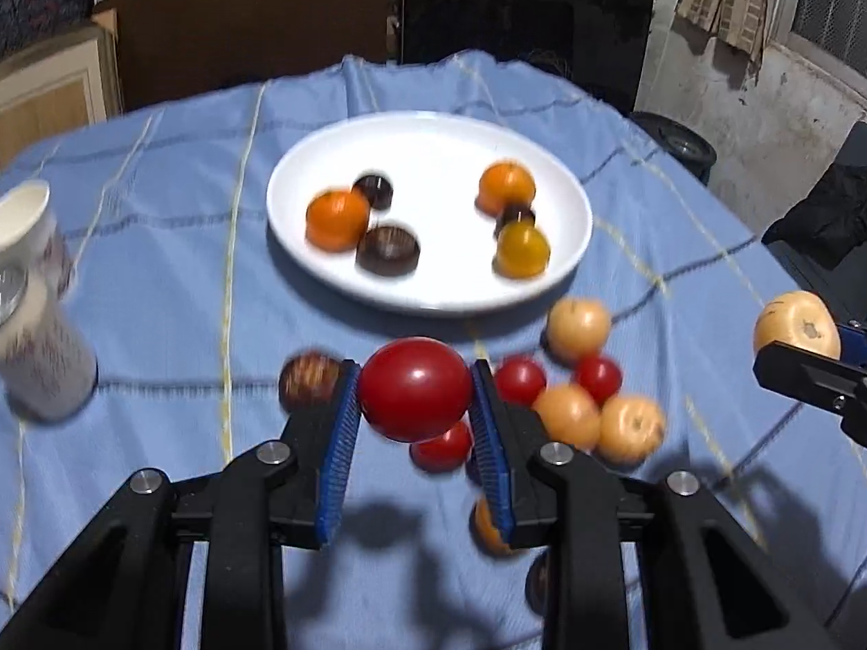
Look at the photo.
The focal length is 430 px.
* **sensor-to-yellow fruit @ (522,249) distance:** 28 cm
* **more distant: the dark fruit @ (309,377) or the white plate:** the white plate
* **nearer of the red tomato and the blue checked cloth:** the red tomato
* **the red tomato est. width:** 3 cm
